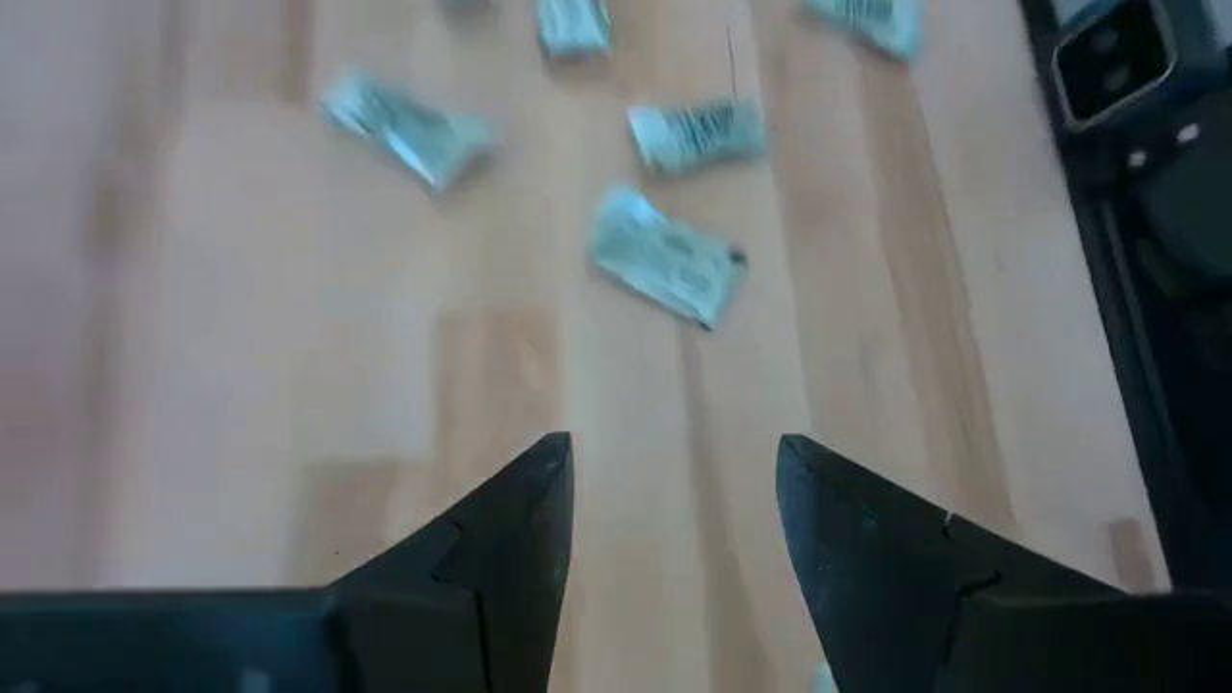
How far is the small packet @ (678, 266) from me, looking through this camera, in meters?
Depth: 0.23 meters.
